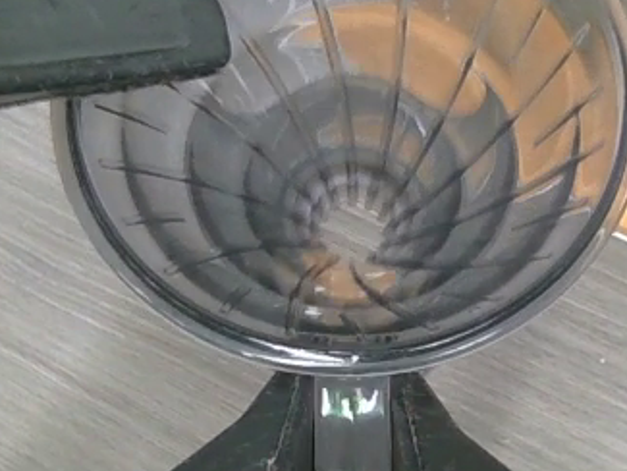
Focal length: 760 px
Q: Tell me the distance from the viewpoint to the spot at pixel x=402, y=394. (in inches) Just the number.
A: 4.8
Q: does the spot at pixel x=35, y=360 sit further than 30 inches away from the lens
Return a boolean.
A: false
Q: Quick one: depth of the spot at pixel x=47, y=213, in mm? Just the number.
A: 466
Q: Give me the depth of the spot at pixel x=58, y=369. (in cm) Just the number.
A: 42.0
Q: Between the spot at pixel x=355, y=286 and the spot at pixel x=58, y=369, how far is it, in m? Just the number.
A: 0.295
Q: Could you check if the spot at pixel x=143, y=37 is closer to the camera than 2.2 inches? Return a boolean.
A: false
